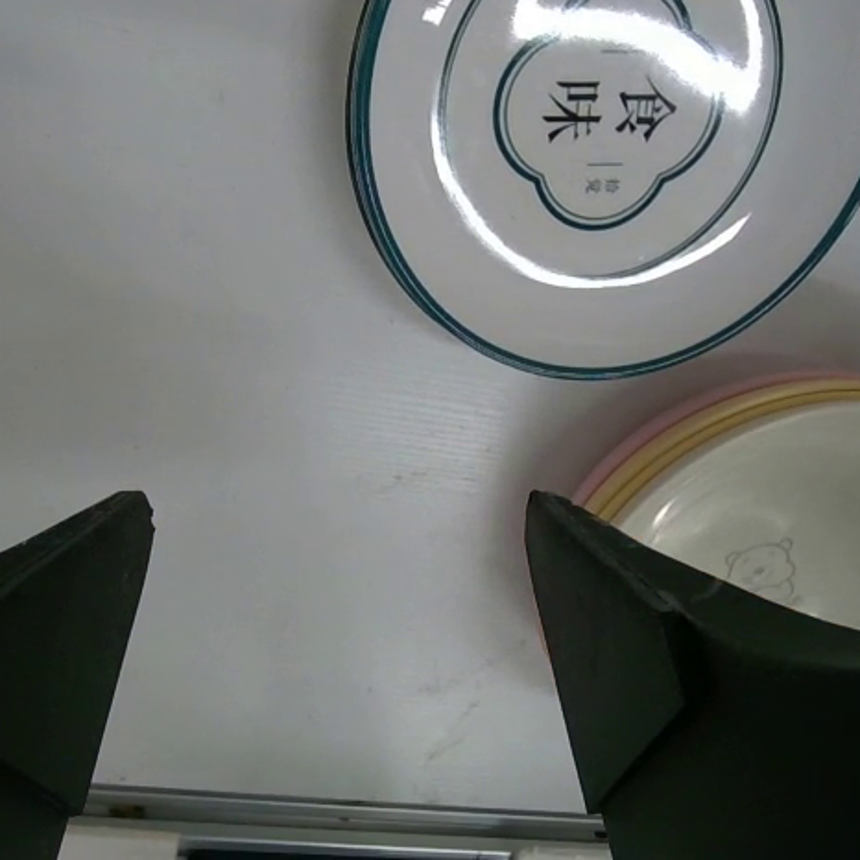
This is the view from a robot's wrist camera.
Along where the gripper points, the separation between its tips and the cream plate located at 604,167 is 0.16 m.
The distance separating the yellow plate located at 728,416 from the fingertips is 0.20 m.
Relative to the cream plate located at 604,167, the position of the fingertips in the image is lower.
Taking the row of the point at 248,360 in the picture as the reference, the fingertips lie below it.
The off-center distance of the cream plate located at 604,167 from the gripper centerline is 0.09 m to the right.
